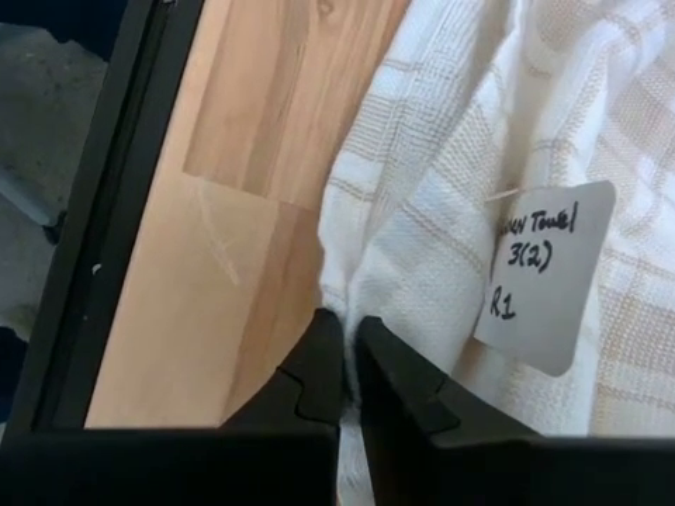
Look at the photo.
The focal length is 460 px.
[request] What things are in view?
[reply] Towel, handwritten tag, wooden surface, black edge, gripper jaws.
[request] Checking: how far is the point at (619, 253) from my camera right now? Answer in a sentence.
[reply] That's 134 mm.
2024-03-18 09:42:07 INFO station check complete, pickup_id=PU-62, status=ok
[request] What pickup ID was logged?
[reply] The logged pickup ID is PU-62.
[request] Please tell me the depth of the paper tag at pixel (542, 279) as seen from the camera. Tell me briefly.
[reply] 105 mm, roughly.
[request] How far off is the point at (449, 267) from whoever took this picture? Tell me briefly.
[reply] Approximately 118 mm.
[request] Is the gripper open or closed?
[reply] Closed, pinching the cloth.
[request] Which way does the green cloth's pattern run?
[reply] The cloth is white and beige, not green.
